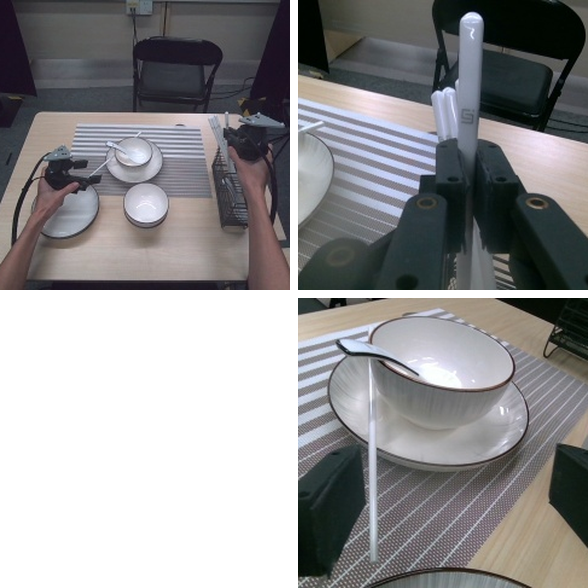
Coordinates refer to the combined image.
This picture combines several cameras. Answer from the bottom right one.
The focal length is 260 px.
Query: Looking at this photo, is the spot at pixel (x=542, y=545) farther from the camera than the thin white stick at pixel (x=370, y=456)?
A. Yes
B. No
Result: A
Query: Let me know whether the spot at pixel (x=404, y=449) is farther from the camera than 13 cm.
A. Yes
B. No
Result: A
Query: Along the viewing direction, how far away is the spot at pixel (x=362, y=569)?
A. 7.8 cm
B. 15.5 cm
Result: B
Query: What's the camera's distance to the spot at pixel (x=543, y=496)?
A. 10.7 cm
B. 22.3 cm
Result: B
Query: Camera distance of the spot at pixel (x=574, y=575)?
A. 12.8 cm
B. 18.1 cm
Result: B
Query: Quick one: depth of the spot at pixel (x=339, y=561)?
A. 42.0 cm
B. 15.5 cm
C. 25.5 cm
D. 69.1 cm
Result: B
